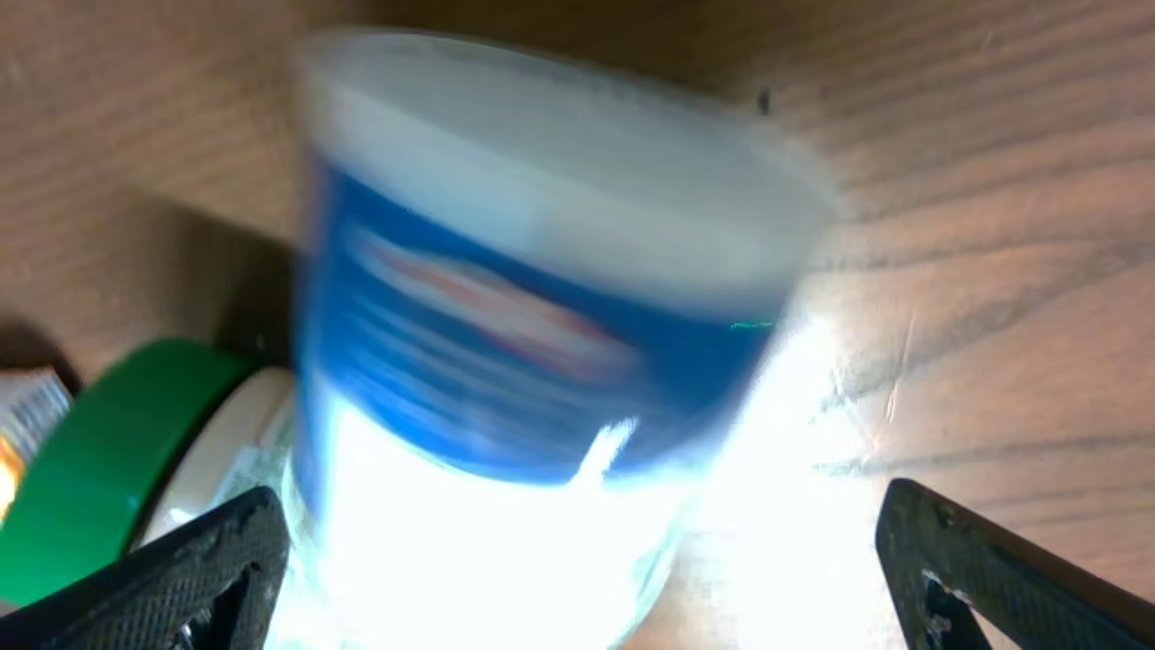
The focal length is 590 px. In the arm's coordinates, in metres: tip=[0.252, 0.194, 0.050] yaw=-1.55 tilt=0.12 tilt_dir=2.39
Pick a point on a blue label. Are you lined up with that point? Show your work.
Blue label: pixel (491, 376)
Where the gripper would land: (577, 479)
Error right in the picture ≈ -0.016 m
Error up in the picture ≈ 0.018 m
Picture right, in the arm's axes = (cos(yaw), sin(yaw)) = (cos(-1.55), sin(-1.55)) = (0.021, -1.000)
Picture up, in the arm's axes = (-sin(yaw), cos(yaw)) = (1.000, 0.021)
Move = error right · picture right + error up · picture up = -0.016 · (0.021, -1.000) + 0.018 · (1.000, 0.021) = (0.018, 0.016) m
Goal = tip + move = (0.252, 0.194) + (0.018, 0.016) = (0.270, 0.210) m
Distance to move = √(0.018² + 0.016²) = 0.024 m
Lined up (within 0.02 m)? 0.024 ≥ 0.02, so no
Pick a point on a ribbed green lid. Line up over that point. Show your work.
Ribbed green lid: pixel (134, 421)
Where the gripper would land: (577, 479)
Error right in the picture ≈ -0.089 m
Error up in the picture ≈ 0.003 m
Picture right, in the arm's axes = (cos(yaw), sin(yaw)) = (cos(-1.55), sin(-1.55)) = (0.021, -1.000)
Picture up, in the arm's axes = (-sin(yaw), cos(yaw)) = (1.000, 0.021)
Move = error right · picture right + error up · picture up = -0.089 · (0.021, -1.000) + 0.003 · (1.000, 0.021) = (0.001, 0.089) m
Goal = tip + move = (0.252, 0.194) + (0.001, 0.089) = (0.253, 0.283) m
Distance to move = √(0.001² + 0.089²) = 0.089 m
Already lined up (within 0.02 m)? 0.089 ≥ 0.02, so no
